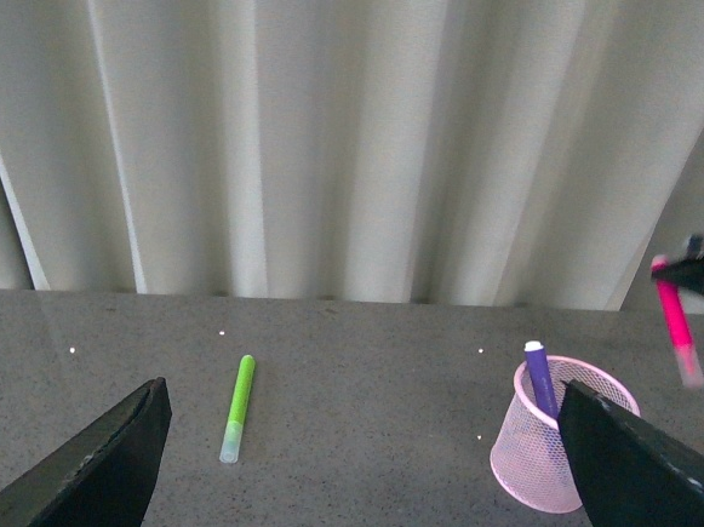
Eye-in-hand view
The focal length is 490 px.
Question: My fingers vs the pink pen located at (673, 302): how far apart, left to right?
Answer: right 10.3 in

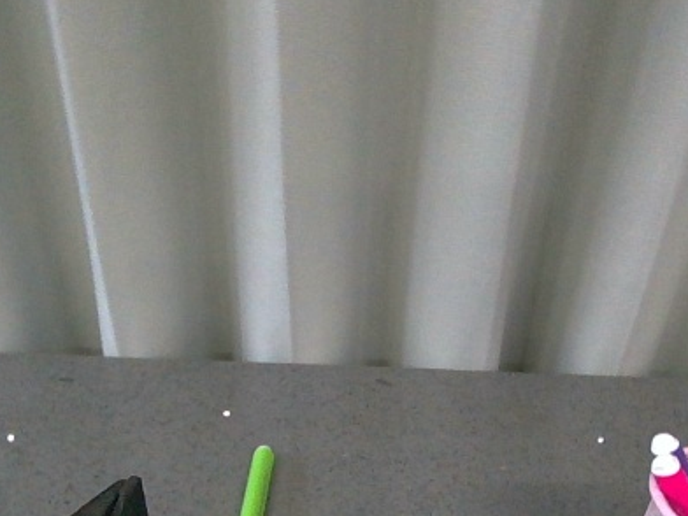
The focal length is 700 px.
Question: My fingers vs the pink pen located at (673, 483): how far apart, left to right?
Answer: right 6.3 in

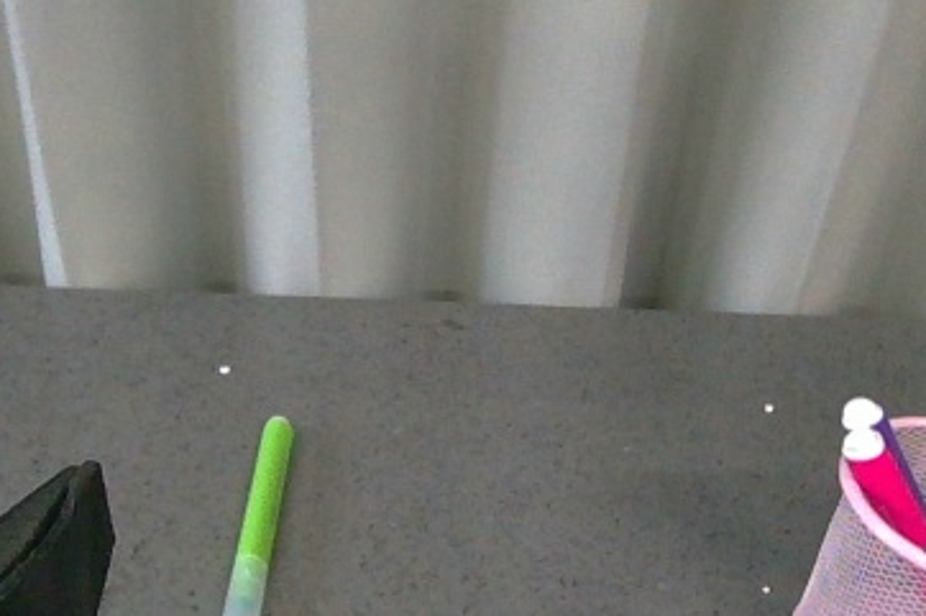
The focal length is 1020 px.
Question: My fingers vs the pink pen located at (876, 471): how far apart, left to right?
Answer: right 6.3 in

